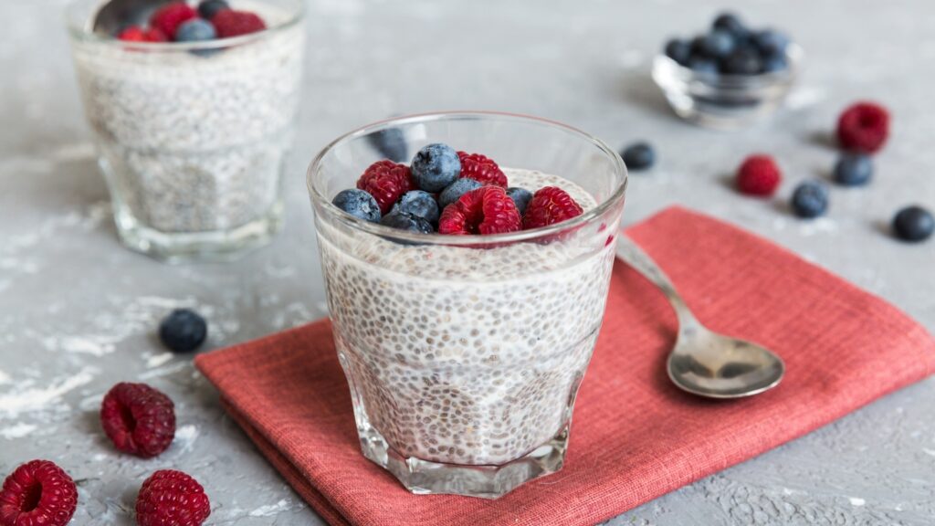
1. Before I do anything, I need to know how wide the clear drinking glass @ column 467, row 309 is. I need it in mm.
73
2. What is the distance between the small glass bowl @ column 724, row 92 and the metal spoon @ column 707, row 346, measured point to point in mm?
200
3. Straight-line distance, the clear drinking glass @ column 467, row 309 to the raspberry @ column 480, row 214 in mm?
27
